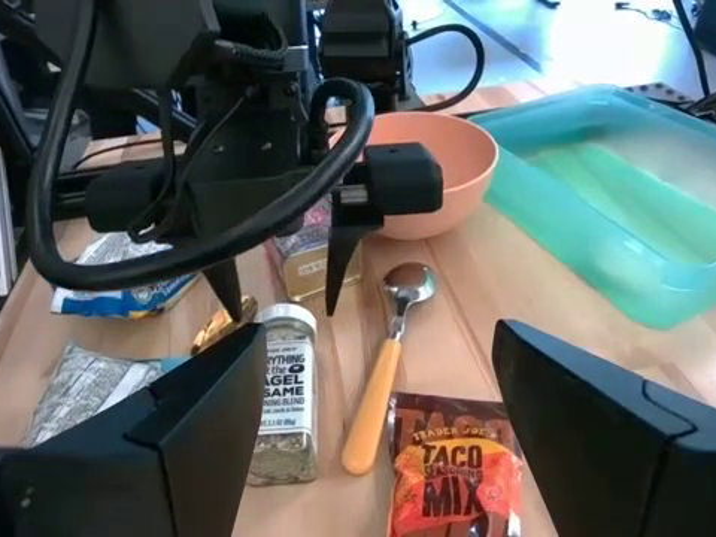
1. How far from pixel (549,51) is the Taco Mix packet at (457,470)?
Approximately 343.1 cm.
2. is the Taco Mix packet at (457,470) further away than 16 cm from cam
Yep.
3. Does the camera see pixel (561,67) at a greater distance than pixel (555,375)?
Yep.
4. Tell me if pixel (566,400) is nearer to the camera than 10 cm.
Yep.
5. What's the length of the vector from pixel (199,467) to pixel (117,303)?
Approximately 31.9 cm.
